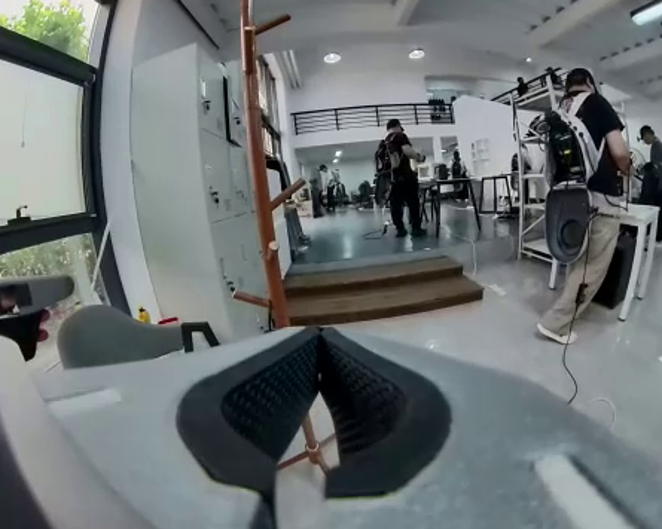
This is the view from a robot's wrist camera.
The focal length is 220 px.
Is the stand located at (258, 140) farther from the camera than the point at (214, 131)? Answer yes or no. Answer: no
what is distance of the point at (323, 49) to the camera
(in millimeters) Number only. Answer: 4396
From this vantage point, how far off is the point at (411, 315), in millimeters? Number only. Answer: 1780
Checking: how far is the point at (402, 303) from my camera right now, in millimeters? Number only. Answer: 1789
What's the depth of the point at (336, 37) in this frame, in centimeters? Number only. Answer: 152.8
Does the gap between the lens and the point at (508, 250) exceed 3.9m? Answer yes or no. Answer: no
